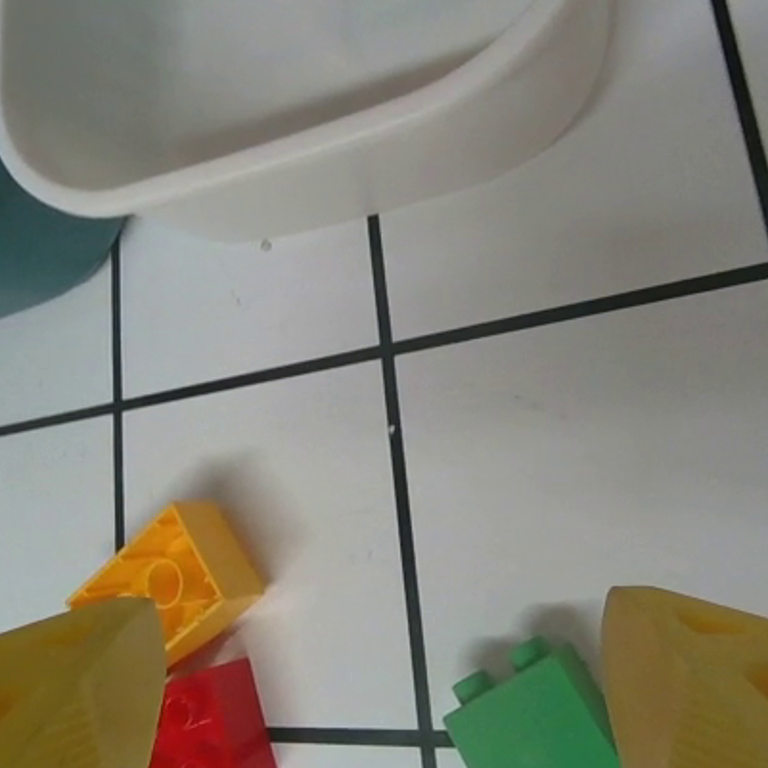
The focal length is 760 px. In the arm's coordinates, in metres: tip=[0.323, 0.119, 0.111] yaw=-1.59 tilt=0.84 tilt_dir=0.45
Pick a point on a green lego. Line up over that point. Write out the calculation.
Green lego: at (529, 732)
Spot straight below the gripper: (564, 594)
Gap right in the image ≈ -0.006 m
Gap up in the image ≈ -0.028 m
Image right, in the arm's axes = (cos(yaw), sin(yaw)) = (cos(-1.59), sin(-1.59)) = (-0.019, -1.000)
Image up, in the arm's axes = (-sin(yaw), cos(yaw)) = (1.000, -0.019)
Move = gap right × image right + gap up × image up = -0.006 × (-0.019, -1.000) + (-0.028) × (1.000, -0.019) = (-0.028, 0.007) m
Goal = tip + move = (0.323, 0.119) + (-0.028, 0.007) = (0.295, 0.126) m
Distance to move = √((-0.028)² + 0.007²) = 0.029 m
Lined up to begin with (within 0.02 m)? 0.029 ≥ 0.02, so no
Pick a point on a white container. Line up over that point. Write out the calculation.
White container: at (236, 62)
Spot straight below the gripper: (564, 594)
Gap right in the image ≈ -0.089 m
Gap up in the image ≈ 0.167 m
Image right, in the arm's axes = (cos(yaw), sin(yaw)) = (cos(-1.59), sin(-1.59)) = (-0.019, -1.000)
Image up, in the arm's axes = (-sin(yaw), cos(yaw)) = (1.000, -0.019)
Move = gap right × image right + gap up × image up = -0.089 × (-0.019, -1.000) + 0.167 × (1.000, -0.019) = (0.169, 0.086) m
Goal = tip + move = (0.323, 0.119) + (0.169, 0.086) = (0.492, 0.205) m
Distance to move = √(0.169² + 0.086²) = 0.190 m
Lined up to begin with (within 0.02 m)? 0.190 ≥ 0.02, so no
